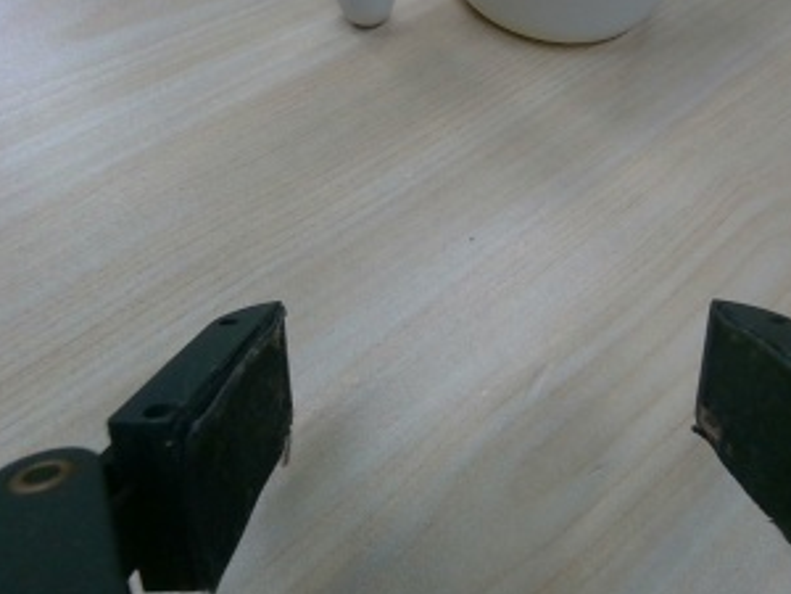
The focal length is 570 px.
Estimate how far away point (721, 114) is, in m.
0.171
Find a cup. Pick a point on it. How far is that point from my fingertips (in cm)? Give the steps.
Where the fingertips would meet: at (499, 331), depth ≈ 11.4 cm
Cup: at (557, 6), depth ≈ 16.7 cm
Ahead = object depth − fingertip depth = 16.7 − 11.4 = 5.3 cm
Right of the fingertips ≈ 2.2 cm
Down from the fingertips ≈ -9.1 cm
Distance = √(ahead² + right² + down²) = √(5.3² + 2.2² + (-9.1)²) = 10.8 cm
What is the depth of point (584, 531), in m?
0.110
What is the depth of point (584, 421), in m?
0.121
